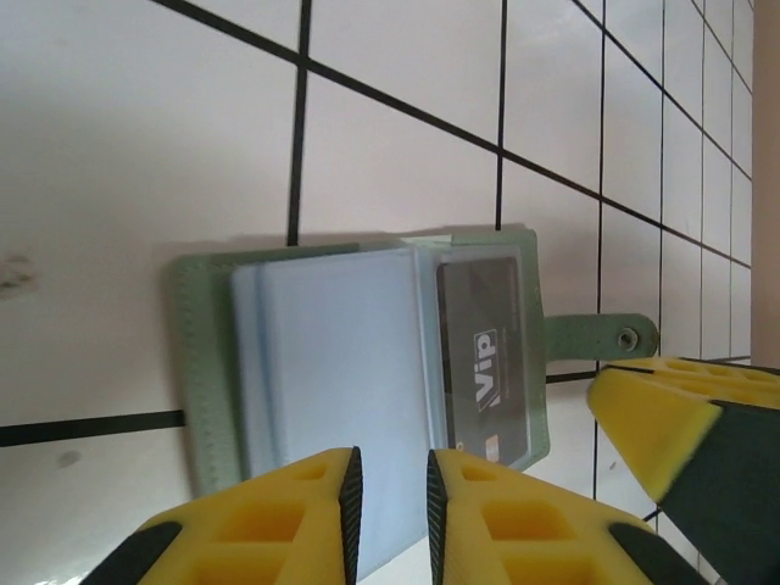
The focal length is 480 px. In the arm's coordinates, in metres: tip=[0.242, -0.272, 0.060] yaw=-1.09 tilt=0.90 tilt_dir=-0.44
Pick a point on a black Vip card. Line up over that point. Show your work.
Black Vip card: pixel (478, 289)
Spot straight below the gripper: (267, 428)
Offset right in the picture ≈ 0.088 m
Offset up in the picture ≈ 0.040 m
Picture right, in the arm's axes = (cos(yaw), sin(yaw)) = (cos(-1.09), sin(-1.09)) = (0.462, -0.887)
Picture up, in the arm's axes = (-sin(yaw), cos(yaw)) = (0.887, 0.462)
Move = offset right * picture right + offset up * picture up = 0.088 * (0.462, -0.887) + 0.040 * (0.887, 0.462) = (0.076, -0.060) m
New position = tip + move = (0.242, -0.272) + (0.076, -0.060) = (0.318, -0.332) m
Length of the move = sqrt(0.076^2 + (-0.060)^2) = 0.097 m
Lined up before the move (within 0.02 m)? 0.097 >= 0.02, so no
